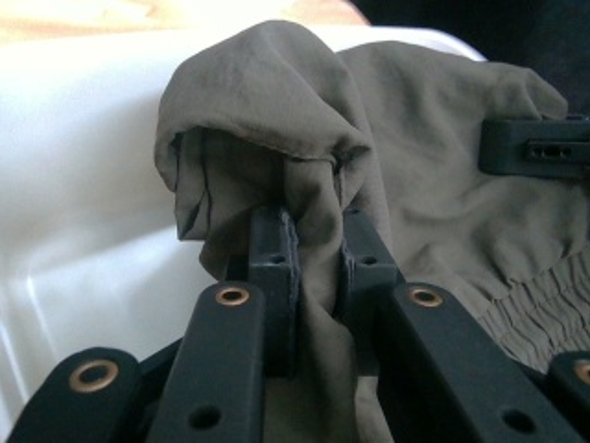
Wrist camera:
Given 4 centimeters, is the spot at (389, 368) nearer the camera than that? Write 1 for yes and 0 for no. 0
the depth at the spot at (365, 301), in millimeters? 82 millimeters.
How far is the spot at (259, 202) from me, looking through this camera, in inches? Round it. 4 inches.
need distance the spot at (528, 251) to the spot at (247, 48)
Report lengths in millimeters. 154 millimeters.
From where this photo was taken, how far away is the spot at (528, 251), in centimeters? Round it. 18 centimeters.
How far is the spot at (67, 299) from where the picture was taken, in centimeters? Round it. 17 centimeters.
